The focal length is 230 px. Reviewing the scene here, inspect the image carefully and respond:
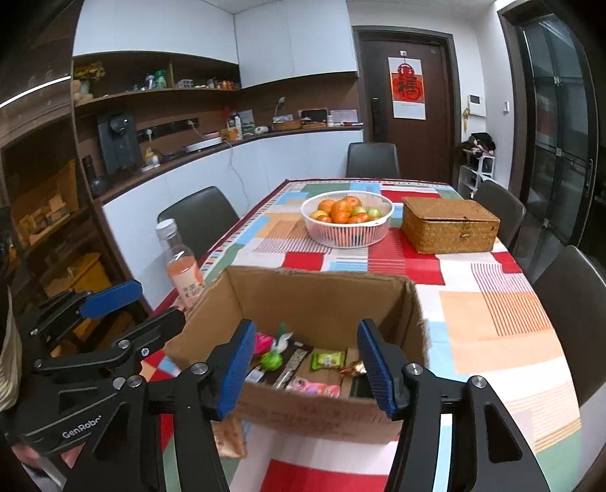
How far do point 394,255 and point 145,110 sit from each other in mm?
1716

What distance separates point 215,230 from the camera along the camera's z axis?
937 millimetres

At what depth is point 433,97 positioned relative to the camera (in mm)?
1627

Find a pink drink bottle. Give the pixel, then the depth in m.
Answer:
(182, 265), 0.384 m

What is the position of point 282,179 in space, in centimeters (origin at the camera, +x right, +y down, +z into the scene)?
(-21.7, -74.4, 204.7)

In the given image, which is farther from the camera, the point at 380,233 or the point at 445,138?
the point at 445,138

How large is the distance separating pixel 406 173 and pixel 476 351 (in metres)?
2.312

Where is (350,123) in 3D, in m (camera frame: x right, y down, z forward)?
(0.390, -1.226, 1.805)

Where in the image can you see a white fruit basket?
(347, 220)

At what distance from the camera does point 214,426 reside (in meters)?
0.218

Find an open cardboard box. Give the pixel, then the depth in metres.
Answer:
(314, 295), 0.281 metres

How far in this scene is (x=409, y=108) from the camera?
177.7 centimetres

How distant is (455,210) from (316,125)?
67.95 inches

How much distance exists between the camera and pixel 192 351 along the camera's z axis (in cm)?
22.2

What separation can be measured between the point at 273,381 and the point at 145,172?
1315mm

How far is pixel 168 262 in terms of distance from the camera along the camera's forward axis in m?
0.379

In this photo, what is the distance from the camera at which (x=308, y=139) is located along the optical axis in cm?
180.3

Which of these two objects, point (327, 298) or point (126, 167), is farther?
point (126, 167)

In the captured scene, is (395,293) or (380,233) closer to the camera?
(395,293)

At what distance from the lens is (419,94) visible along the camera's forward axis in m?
1.659

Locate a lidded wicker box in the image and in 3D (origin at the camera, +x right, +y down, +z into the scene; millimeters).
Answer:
[449,225], at (334, -82, 469)
